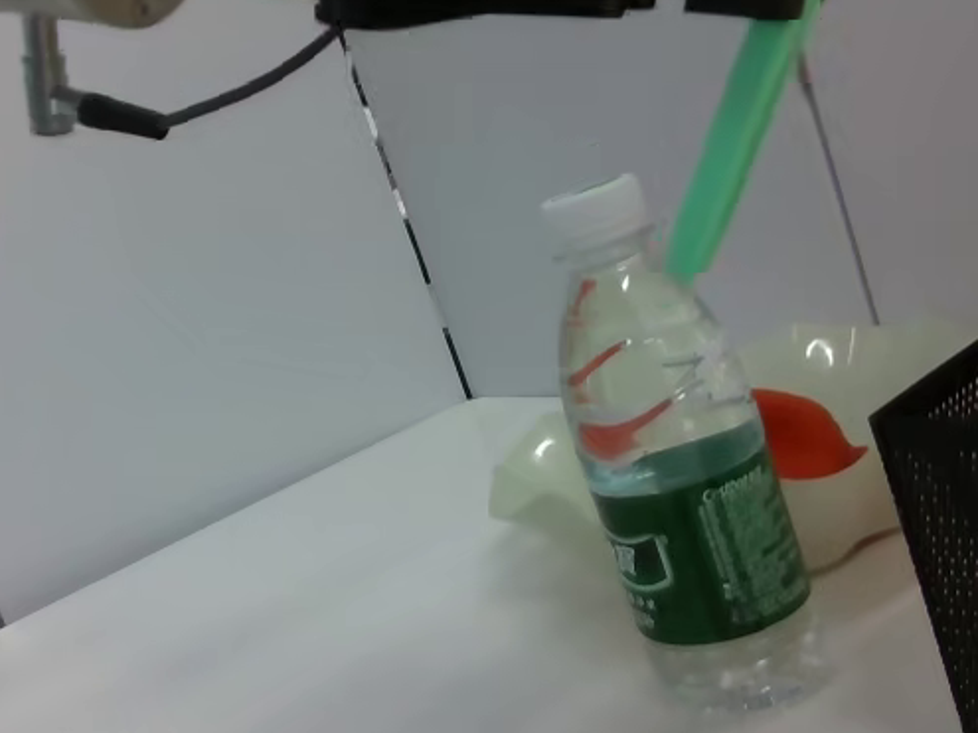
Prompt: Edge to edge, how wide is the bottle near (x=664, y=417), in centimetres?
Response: 5.8 cm or so.

